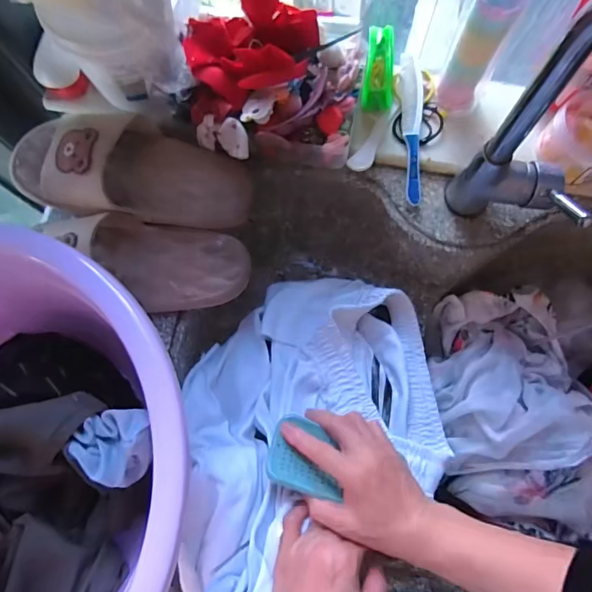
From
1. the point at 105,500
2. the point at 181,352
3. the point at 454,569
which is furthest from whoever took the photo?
the point at 181,352

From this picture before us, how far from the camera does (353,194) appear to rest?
60.3cm

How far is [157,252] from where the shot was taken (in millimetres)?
505

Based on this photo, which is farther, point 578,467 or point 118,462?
point 578,467

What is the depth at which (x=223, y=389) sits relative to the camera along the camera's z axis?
0.52m

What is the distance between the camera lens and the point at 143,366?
334 mm

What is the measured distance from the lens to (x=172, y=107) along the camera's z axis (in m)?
0.50

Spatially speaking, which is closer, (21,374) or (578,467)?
(21,374)

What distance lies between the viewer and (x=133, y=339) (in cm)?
34.0

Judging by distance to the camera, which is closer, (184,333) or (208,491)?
(208,491)

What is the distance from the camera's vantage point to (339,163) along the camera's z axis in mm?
515

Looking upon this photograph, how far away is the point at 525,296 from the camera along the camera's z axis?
0.59 m

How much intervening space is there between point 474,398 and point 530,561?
8.50 inches

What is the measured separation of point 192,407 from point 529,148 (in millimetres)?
493

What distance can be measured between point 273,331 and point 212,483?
182 mm

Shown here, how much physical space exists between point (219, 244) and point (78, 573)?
12.71 inches

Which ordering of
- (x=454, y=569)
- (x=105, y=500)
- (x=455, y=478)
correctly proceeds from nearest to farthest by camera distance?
1. (x=454, y=569)
2. (x=105, y=500)
3. (x=455, y=478)

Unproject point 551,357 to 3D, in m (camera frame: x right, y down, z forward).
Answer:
(0.344, 0.083, 0.598)

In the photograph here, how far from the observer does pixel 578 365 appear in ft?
2.10

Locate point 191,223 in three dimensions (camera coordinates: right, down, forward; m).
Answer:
(-0.116, -0.081, 0.503)

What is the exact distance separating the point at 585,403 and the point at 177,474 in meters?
0.54

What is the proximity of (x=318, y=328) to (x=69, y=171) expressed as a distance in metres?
0.32

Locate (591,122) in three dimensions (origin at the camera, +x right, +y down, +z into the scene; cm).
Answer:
(34.1, -20.0, 50.0)
